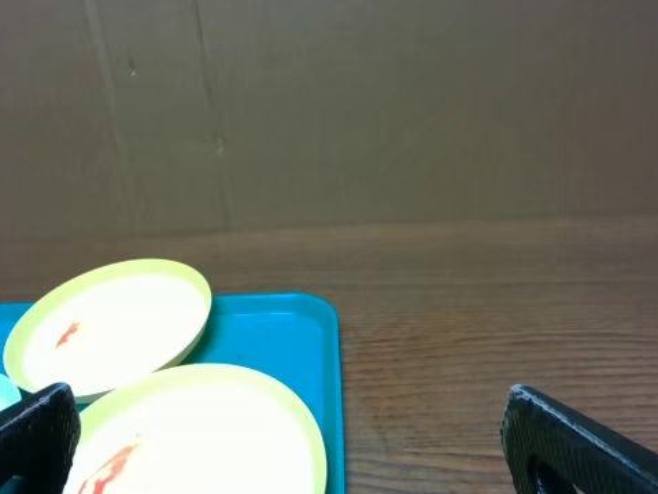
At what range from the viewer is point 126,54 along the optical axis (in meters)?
0.550

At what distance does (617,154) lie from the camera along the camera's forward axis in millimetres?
590

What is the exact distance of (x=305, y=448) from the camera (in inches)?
11.47

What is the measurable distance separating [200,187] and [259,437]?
40.7 centimetres

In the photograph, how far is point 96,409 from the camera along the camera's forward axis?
0.304 meters

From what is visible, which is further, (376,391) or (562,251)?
(562,251)

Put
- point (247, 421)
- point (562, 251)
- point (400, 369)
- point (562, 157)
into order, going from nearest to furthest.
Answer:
point (247, 421) < point (400, 369) < point (562, 251) < point (562, 157)

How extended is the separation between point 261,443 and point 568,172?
0.519m

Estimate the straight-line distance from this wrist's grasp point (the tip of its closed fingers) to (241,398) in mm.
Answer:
251

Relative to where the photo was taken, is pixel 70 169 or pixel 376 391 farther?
pixel 70 169

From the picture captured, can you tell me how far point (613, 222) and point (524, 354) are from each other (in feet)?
1.037

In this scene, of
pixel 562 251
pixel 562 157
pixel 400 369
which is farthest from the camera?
pixel 562 157

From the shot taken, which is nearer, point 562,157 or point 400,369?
point 400,369

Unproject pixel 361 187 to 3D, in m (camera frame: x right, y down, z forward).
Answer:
(0.043, -0.082, 0.617)

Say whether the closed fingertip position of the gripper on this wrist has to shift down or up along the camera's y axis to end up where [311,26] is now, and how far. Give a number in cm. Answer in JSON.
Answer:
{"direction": "up", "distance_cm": 30.1}

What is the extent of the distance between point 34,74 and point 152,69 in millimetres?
168

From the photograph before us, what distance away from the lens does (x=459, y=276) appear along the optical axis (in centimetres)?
49.5

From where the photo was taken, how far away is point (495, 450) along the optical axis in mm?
296

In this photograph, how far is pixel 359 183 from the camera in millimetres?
615

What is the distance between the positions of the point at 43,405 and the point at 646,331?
0.454 metres

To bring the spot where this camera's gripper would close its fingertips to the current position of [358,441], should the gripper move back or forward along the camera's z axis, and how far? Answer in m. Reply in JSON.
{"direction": "forward", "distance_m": 0.212}

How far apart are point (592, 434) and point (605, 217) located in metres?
0.623

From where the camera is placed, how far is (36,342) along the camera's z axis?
0.392 metres

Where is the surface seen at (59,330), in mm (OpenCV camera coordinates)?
(-263, 81, 411)

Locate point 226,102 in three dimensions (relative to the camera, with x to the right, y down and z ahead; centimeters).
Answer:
(-13.5, -19.0, 57.4)

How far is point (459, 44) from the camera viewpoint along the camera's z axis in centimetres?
54.1

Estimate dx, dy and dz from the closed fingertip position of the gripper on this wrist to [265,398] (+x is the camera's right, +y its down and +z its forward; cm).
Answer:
(-3.8, 7.6, 22.7)
